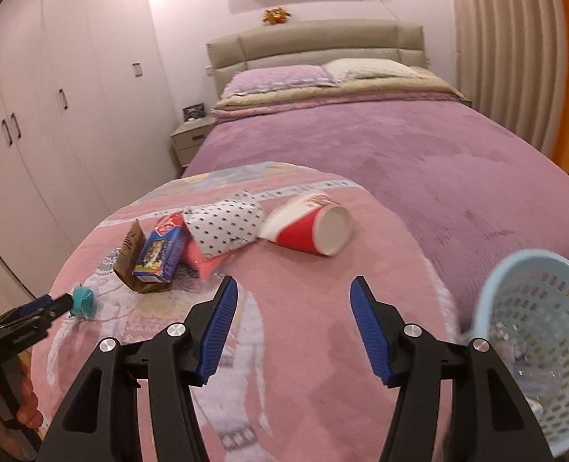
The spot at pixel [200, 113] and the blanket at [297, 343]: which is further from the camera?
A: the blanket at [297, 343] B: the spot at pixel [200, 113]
B

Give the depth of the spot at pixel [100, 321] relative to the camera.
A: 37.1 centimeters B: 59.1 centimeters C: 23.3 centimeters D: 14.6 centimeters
C

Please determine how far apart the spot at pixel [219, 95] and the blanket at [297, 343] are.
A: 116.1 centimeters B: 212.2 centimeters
B

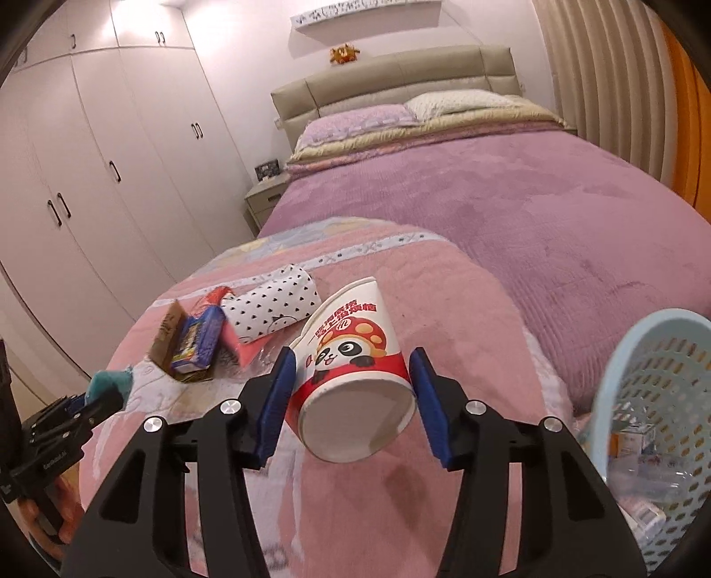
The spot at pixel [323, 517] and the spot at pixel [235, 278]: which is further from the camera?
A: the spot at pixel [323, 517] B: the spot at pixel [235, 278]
B

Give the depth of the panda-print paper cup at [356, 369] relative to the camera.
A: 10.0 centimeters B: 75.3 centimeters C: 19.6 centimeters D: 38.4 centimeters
A

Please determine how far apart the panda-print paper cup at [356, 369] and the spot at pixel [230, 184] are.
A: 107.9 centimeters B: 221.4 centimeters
B

